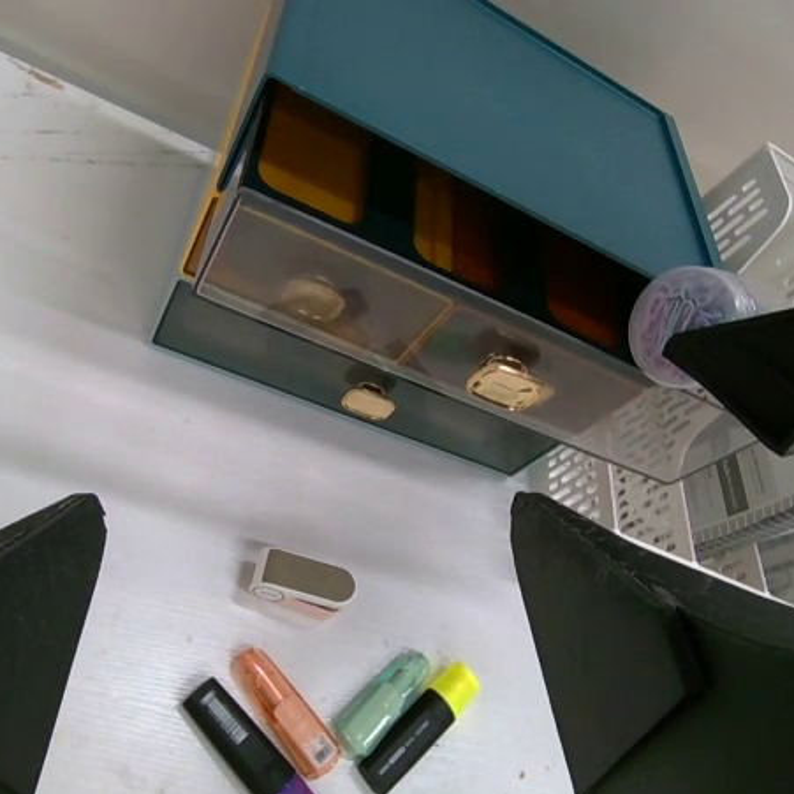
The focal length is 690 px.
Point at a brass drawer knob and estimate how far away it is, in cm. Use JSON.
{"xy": [365, 400], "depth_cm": 51.1}
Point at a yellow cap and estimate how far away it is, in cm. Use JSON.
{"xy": [455, 685], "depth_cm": 46.4}
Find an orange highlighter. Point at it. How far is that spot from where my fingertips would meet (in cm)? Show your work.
Where the fingertips would meet: pixel (301, 507), depth ~ 14.9 cm
Orange highlighter: pixel (301, 731), depth ~ 40.5 cm
Forward = object depth - fingertip depth = 40.5 - 14.9 = 25.6 cm
Right of the fingertips ~ -1.0 cm
Down from the fingertips ~ 16.0 cm
Straight-line distance = sqrt(forward**2 + right**2 + down**2) = sqrt(25.6**2 + (-1.0)**2 + 16.0**2) = 30.2 cm
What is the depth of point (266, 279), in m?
0.434
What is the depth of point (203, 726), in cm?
38.6
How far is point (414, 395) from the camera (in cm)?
52.1
